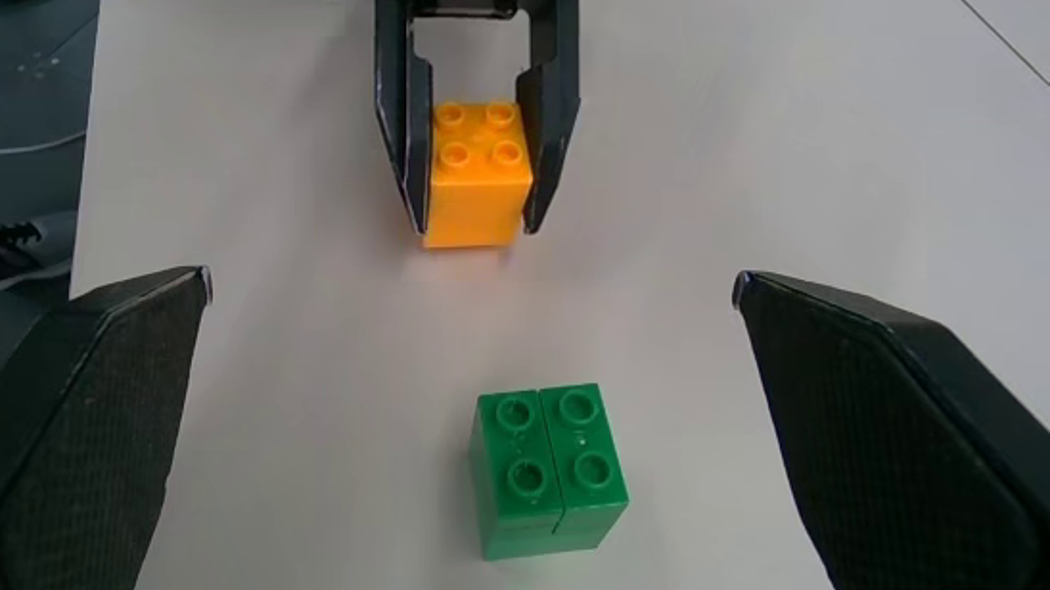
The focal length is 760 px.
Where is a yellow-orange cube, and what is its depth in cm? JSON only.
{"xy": [478, 167], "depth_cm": 21.9}
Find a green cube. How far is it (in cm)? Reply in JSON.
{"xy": [552, 466], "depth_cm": 17.1}
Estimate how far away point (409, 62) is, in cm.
21.6
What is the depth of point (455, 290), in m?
0.24
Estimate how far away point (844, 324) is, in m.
0.08
